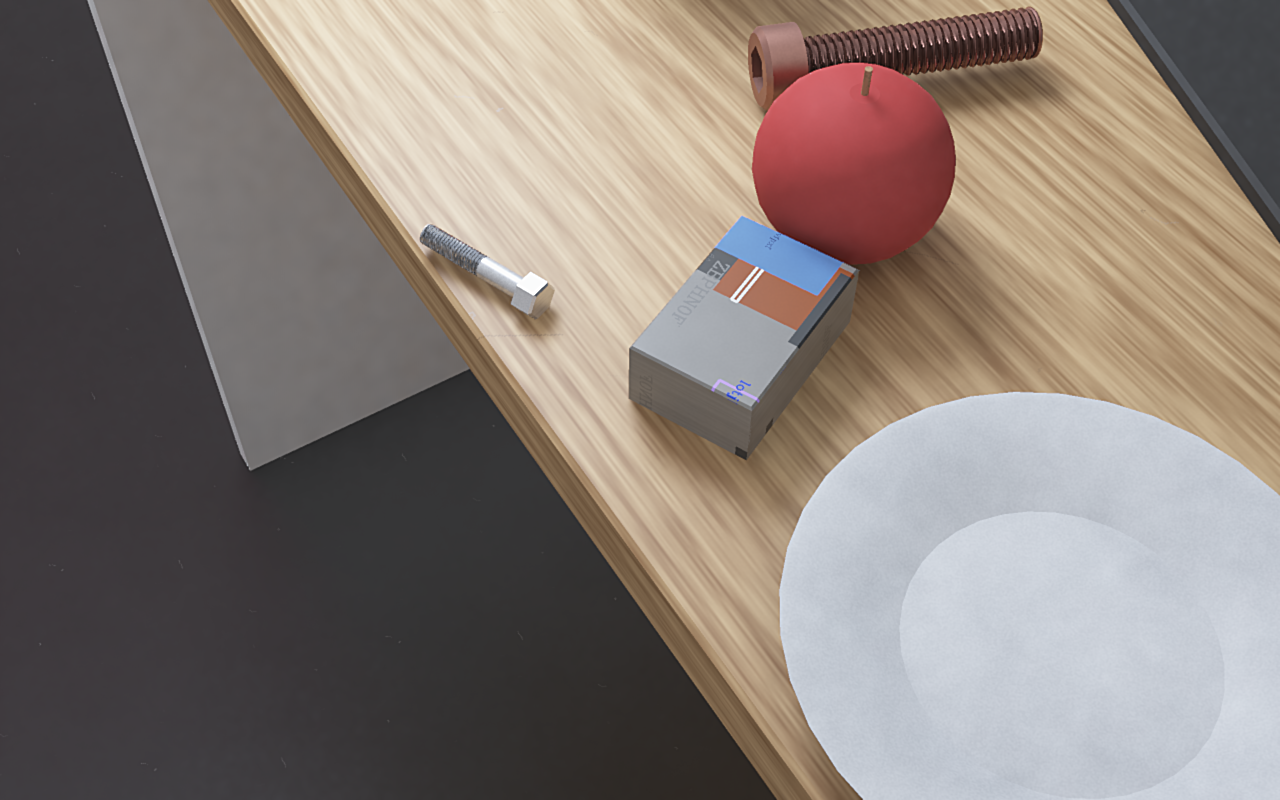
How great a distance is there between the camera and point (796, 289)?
0.492 meters

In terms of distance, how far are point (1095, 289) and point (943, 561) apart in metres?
0.130

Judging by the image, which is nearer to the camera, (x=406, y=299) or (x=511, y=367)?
(x=511, y=367)

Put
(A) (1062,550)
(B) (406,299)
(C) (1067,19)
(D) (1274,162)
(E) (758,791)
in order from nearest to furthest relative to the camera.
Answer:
(A) (1062,550), (D) (1274,162), (C) (1067,19), (E) (758,791), (B) (406,299)

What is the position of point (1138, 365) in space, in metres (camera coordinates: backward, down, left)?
(-0.510, -0.011, -0.164)

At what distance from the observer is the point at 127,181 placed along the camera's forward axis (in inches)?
57.91

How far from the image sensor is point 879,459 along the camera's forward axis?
466mm

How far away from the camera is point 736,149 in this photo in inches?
22.43

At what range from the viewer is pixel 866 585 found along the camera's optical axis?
0.447 m

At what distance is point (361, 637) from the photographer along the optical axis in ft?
3.864

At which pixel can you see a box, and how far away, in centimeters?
[742,336], 48.0 centimeters

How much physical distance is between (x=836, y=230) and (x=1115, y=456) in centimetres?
11.2

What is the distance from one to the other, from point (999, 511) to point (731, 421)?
0.281 feet

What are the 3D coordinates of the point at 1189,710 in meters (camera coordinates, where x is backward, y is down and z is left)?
(-0.430, 0.086, -0.153)

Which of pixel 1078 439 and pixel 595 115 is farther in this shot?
pixel 595 115

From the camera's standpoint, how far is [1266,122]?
56.7 centimetres

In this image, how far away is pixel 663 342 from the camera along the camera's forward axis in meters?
0.478

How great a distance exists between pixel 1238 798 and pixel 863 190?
209 millimetres
